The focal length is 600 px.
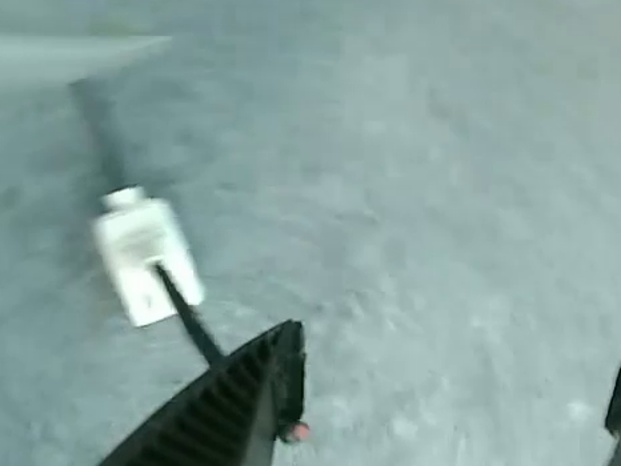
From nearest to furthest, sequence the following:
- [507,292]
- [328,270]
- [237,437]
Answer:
1. [237,437]
2. [328,270]
3. [507,292]

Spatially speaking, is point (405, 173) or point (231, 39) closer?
point (231, 39)

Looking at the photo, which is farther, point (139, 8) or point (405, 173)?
point (405, 173)

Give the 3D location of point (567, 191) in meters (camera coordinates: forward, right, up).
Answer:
(0.318, 0.140, 0.023)

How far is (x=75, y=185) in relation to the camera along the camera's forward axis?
0.863 ft

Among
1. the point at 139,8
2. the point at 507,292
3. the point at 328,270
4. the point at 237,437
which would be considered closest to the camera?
the point at 237,437

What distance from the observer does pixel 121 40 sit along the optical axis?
0.260 meters

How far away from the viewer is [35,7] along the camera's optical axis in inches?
9.94

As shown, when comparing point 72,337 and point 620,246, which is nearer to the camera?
point 72,337

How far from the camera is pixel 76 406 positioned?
27.2 centimetres

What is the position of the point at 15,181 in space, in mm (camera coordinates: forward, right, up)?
(258, -121, 21)

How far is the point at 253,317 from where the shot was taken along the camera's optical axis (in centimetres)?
28.5

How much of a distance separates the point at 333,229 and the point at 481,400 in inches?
4.88

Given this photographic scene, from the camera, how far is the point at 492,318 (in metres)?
0.314

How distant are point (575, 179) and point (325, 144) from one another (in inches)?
5.58

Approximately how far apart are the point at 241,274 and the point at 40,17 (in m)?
0.135

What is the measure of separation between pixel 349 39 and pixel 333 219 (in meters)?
0.085

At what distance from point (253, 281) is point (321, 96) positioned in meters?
0.092

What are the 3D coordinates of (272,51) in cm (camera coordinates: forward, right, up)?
(27.4, -1.7, 8.2)

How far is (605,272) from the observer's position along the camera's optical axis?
1.081 feet

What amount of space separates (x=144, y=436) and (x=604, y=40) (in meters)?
0.317

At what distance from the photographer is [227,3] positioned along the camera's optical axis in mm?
267

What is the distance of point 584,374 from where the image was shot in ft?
1.083
